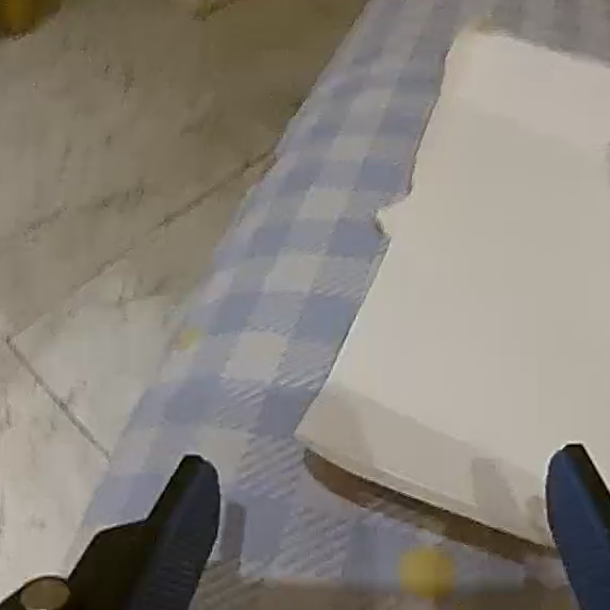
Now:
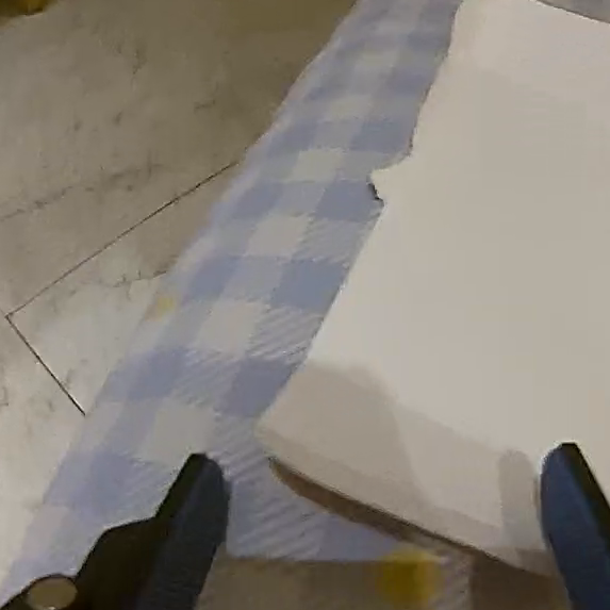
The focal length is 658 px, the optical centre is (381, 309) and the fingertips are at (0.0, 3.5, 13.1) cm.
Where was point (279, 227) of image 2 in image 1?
[294, 264]
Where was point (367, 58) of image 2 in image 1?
[363, 98]
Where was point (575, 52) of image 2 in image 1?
[557, 87]
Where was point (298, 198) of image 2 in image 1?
[309, 236]
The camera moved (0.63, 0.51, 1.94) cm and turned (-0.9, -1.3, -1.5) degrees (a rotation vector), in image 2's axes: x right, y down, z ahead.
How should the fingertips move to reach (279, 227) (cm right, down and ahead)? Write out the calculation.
In image 1: (294, 264)
Lens distortion: small
With the camera's turn undone = (294, 264) rotated by (0.9, 1.3, 1.5) degrees = (310, 252)
Shift in x = 310 - 279 = 31 px
Pixels from centre = 310 - 381 = -71 px
Depth = (focal length × move right - pixels from centre × move ahead) / shift = (658 × 0.63 - (-71) × 1.94) / 31 = (414.54 - (-137.74)) / 31 = 552.28 / 31 = 17.8 cm
Right of the camera = (x - centre x) × depth / focal length = (279 - 381) × 17.8 / 658 = -2.8 cm
Down from the camera = (y - centre y) × depth / focal length = (227 - 309) × 17.8 / 658 = -2.2 cm
Offset = (right, down, depth) - fingertips = (-2.8, -2.2, 17.8) - (0.0, 3.5, 13.1) = (-2.8, -5.7, 4.7) cm
Between the fingers? no
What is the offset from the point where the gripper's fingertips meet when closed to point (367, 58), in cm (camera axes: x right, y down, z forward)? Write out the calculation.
In image 1: (363, 98)
Lens distortion: too large to triangulate
Depth ≈ 22.6 cm
Right of the camera ≈ -0.5 cm
Down from the camera ≈ -9.1 cm
Offset = (right, down, depth) - fingertips = (-0.5, -9.1, 22.6) - (0.0, 3.5, 13.1) = (-0.5, -12.6, 9.5) cm
Between the fingers? no
